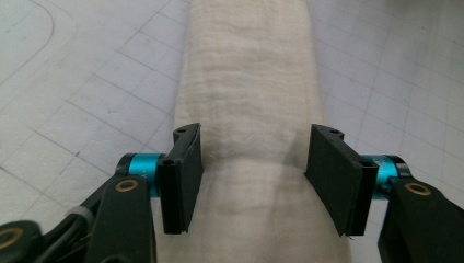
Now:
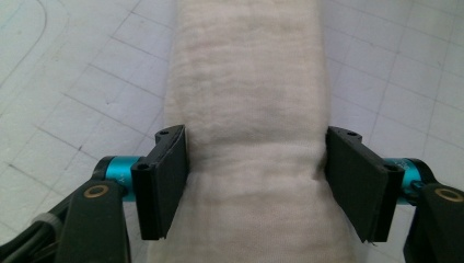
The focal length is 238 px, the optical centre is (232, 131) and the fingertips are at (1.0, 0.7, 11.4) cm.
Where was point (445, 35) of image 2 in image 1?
[410, 78]
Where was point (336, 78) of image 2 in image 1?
[322, 106]
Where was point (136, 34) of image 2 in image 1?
[142, 51]
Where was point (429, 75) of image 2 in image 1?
[398, 109]
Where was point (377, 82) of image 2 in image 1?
[356, 112]
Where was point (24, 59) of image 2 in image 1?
[26, 64]
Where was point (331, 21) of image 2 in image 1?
[319, 58]
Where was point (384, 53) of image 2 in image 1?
[362, 88]
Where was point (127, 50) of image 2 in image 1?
[132, 65]
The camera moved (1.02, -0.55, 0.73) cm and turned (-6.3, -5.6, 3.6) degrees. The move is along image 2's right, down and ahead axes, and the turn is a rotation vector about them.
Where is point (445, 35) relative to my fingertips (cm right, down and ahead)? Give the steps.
Same point in image 1: (410, 78)
Lens distortion: small
Corrected for the turn = (410, 78) rotated by (6.3, 5.6, -3.6) degrees = (452, 30)
Disparity in x = 452 − 445 = 7 px, too small to triangulate
Depth by eye ≈ 12.9 cm
Right of the camera ≈ 11.7 cm
Down from the camera ≈ -5.2 cm
Offset = (right, down, depth) − fingertips = (11.7, -5.2, 12.9) − (1.0, 0.7, 11.4) = (10.7, -5.9, 1.5) cm
Is that point where the fingertips would close? no
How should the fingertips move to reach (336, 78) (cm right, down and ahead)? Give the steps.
Same point in image 1: (322, 106)
Lens distortion: small
Corrected for the turn = (322, 106) rotated by (6.3, 5.6, -3.6) degrees = (349, 71)
Disparity in x = 349 − 336 = 13 px
Pixels from centre = 349 − 232 = 117 px
Depth = (focal length × move right − pixels from centre × move ahead) ÷ disparity = (238 × 1.02 − 117 × 0.73) ÷ 13 = (242.76 − 85.41) ÷ 13 = 157.35 ÷ 13 = 12.1 cm
Right of the camera = (x − centre x) × depth ÷ focal length = (336 − 232) × 12.1 ÷ 238 = 5.3 cm
Down from the camera = (y − centre y) × depth ÷ focal length = (78 − 131) × 12.1 ÷ 238 = -2.7 cm
Offset = (right, down, depth) − fingertips = (5.3, -2.7, 12.1) − (1.0, 0.7, 11.4) = (4.3, -3.4, 0.7) cm
Is that point where the fingertips would close? no
